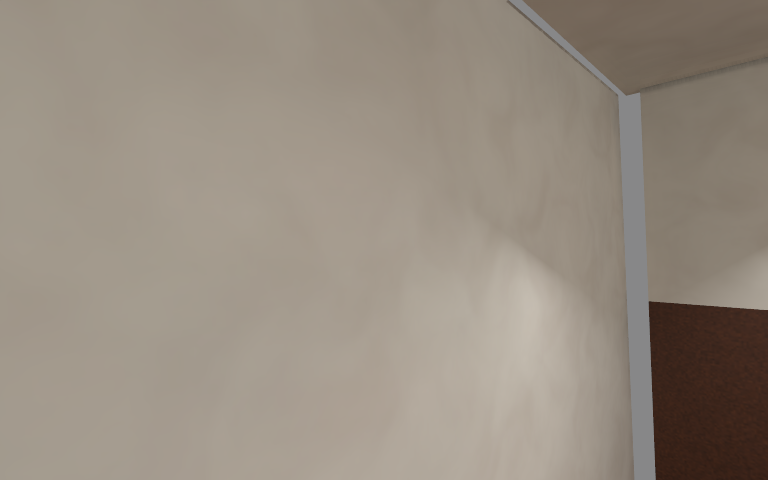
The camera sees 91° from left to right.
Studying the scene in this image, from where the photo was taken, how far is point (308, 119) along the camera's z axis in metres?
0.770

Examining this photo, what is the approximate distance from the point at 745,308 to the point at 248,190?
3004mm

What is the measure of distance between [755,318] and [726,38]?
1.632 meters

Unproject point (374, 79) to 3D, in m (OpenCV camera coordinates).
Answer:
(-0.023, -0.390, 0.913)

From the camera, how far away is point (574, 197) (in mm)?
1990

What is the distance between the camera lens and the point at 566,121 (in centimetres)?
192.4

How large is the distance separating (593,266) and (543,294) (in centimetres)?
77.9

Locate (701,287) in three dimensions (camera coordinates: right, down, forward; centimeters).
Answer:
(206.7, 30.9, 244.8)

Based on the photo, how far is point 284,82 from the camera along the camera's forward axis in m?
0.731

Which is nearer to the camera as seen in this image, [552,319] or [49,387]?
[49,387]

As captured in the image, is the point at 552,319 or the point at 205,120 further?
the point at 552,319

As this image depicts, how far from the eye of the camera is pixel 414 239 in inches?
39.79

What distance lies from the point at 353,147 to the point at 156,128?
1.316ft

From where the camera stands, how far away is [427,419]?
103.5 centimetres

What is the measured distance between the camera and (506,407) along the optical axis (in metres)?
1.376

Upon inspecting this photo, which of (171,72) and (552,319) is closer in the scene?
(171,72)

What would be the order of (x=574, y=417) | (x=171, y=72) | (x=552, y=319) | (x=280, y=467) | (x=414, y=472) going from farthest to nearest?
(x=574, y=417) → (x=552, y=319) → (x=414, y=472) → (x=280, y=467) → (x=171, y=72)

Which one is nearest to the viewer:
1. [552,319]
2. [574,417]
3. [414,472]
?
[414,472]

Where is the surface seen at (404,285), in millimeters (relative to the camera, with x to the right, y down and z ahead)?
(53, 118, 977)

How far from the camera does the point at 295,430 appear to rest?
28.83 inches

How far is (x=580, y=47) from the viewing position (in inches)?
74.04

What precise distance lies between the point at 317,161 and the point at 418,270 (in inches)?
16.26

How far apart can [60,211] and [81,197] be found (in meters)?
0.029
